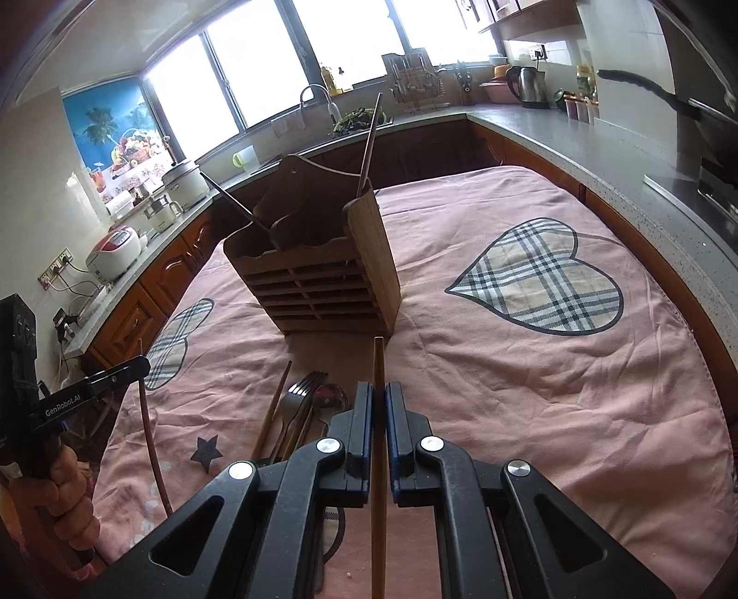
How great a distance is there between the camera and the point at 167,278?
3.419 feet

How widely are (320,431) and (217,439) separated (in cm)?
12.5

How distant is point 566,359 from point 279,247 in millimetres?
263

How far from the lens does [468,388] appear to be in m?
0.217

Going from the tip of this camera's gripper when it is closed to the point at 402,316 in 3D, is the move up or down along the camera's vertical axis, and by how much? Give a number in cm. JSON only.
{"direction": "up", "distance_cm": 3.6}

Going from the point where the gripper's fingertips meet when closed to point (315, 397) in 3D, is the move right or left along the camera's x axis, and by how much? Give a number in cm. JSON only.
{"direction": "left", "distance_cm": 5.4}

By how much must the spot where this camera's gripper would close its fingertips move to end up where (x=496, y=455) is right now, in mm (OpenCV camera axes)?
(83, 60, 39)

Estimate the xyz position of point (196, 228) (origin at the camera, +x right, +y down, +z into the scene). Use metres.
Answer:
(-0.945, -0.468, 1.241)

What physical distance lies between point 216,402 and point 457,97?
5.769ft

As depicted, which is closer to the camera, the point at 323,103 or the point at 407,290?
the point at 407,290

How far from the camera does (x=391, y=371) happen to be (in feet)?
0.831

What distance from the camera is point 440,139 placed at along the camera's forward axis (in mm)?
1097

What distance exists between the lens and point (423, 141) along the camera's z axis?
1115 mm

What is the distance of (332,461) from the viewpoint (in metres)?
0.069

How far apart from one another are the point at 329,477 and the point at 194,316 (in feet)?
1.636

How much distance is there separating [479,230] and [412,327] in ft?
0.629

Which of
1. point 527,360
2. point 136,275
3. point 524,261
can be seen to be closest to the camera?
point 527,360

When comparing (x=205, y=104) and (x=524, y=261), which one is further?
(x=205, y=104)

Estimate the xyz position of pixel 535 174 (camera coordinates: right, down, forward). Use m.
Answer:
(0.319, -0.282, 0.448)

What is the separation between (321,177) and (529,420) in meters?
0.272

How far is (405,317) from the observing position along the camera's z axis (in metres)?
0.300

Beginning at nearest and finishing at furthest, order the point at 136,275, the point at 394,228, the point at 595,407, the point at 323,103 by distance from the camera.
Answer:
the point at 595,407 < the point at 394,228 < the point at 136,275 < the point at 323,103

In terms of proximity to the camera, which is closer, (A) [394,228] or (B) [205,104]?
(A) [394,228]

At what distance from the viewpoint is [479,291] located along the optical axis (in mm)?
289

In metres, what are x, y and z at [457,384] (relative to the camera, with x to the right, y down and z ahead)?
(0.068, 0.056, 0.223)

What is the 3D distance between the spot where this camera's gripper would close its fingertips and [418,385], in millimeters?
113

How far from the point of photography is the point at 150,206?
3.759ft
